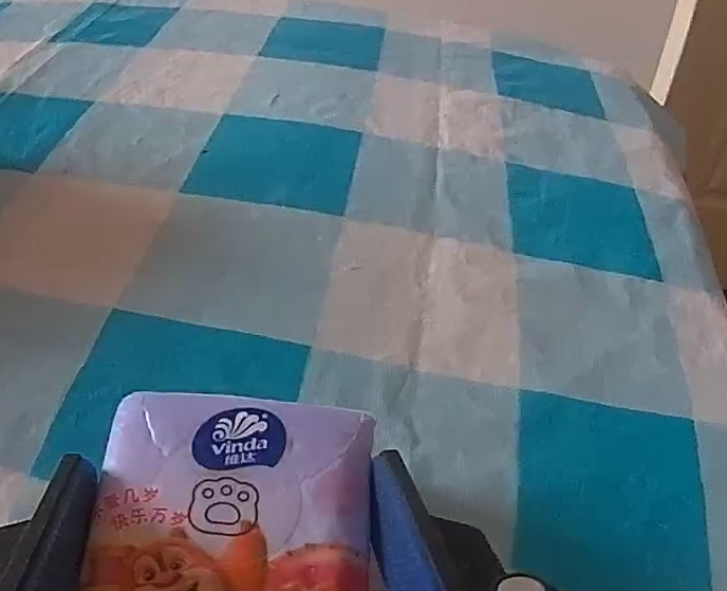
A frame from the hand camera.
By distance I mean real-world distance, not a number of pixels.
The direct distance between pixel (336, 455) and pixel (118, 226) works out to 119 millimeters.
The depth of pixel (409, 439) is 156 millimeters.
Pixel (272, 584) appears at a camera distance of 96 millimeters.
Of pixel (285, 260) and pixel (336, 455), the shallower in depth is pixel (336, 455).
Checking pixel (508, 259) against pixel (239, 45), the one with less depth is pixel (508, 259).
